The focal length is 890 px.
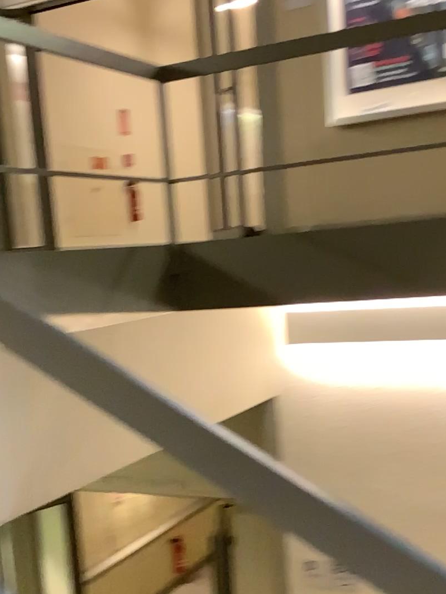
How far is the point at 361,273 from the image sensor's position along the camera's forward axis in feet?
14.0

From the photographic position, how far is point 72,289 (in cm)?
366

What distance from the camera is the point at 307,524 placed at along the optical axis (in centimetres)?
132

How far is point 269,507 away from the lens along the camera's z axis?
132 cm

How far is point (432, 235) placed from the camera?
4.29 meters

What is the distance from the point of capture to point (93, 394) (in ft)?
4.53

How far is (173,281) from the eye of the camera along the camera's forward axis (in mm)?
4346

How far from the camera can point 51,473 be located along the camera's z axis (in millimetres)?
4140

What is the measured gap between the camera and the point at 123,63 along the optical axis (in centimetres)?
438
